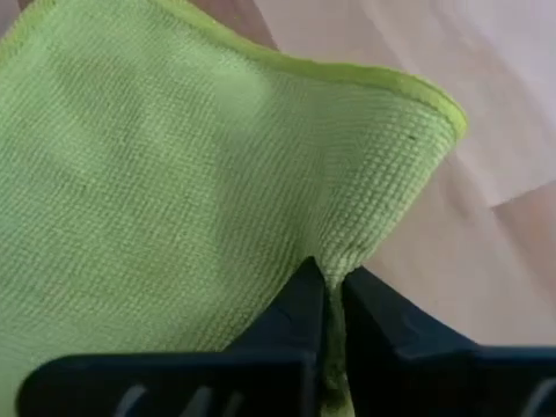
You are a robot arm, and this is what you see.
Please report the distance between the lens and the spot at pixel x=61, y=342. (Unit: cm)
10.7

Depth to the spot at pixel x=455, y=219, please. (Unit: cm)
12.4

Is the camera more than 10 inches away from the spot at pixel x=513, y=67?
nope

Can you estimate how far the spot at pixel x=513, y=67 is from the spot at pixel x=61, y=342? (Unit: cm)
18.8

